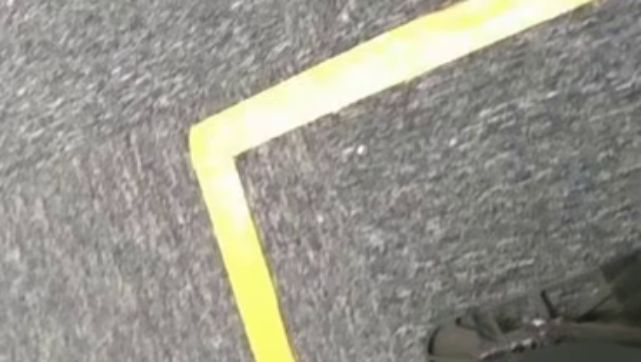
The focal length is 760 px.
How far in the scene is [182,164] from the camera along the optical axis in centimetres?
41.3

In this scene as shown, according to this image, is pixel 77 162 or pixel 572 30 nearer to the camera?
pixel 572 30

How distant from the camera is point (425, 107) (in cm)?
35.3

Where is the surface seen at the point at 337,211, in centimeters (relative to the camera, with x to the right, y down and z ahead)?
(0.7, 1.5, 37.9)

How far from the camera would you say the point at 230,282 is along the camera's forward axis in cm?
41.3

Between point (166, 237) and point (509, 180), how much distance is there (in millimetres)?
191

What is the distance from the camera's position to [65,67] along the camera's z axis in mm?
438

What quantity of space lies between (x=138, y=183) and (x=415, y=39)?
0.592ft

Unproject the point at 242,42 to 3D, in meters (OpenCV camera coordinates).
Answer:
(-0.041, -0.072, 0.386)

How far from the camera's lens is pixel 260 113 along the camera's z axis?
1.273 feet

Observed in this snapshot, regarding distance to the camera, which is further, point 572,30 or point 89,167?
point 89,167

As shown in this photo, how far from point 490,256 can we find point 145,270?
0.197 metres

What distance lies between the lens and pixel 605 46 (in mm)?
318

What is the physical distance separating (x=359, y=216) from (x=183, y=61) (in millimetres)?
126

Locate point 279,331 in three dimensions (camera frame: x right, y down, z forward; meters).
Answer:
(-0.023, 0.079, 0.405)

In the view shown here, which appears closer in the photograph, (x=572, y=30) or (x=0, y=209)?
(x=572, y=30)

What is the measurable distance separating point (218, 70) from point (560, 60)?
16.6 cm

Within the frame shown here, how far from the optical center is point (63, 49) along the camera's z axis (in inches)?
17.19

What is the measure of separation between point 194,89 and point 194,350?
0.149m

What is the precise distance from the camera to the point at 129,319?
44.8 cm

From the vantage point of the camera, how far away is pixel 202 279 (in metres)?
0.421
